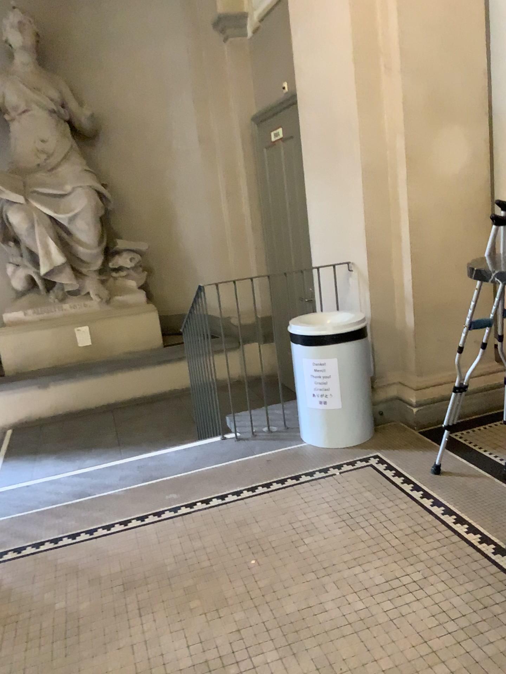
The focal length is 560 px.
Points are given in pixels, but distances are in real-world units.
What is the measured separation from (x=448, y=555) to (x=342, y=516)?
1.65ft

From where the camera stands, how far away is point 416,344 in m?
3.36

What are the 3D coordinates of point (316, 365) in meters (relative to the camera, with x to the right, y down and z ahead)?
(0.34, 0.17, 3.07)

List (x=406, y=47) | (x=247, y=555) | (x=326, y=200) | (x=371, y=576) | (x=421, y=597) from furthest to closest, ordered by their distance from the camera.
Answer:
(x=326, y=200) → (x=406, y=47) → (x=247, y=555) → (x=371, y=576) → (x=421, y=597)

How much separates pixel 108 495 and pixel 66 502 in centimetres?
22

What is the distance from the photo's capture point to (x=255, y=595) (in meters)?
2.08

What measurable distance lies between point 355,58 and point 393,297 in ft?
4.48

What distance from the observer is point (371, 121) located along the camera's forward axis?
10.6 feet

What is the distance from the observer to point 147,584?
2221 mm

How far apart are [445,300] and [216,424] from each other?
1615 mm

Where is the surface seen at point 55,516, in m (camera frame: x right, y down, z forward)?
(-1.00, 0.91, 2.83)

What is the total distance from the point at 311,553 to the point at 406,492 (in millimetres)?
620

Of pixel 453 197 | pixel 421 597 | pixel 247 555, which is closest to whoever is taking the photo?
pixel 421 597

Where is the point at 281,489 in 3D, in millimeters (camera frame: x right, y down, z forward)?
(141, 780, 2838)

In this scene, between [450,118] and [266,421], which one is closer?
[450,118]

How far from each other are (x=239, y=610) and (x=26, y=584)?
939 mm

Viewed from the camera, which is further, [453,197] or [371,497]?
[453,197]

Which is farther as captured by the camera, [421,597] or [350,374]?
[350,374]

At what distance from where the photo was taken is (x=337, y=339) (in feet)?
10.1

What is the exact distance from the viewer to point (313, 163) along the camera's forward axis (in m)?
3.67

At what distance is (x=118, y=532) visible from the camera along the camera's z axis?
2.64m

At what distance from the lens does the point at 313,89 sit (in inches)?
141

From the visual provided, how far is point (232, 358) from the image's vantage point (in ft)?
11.3
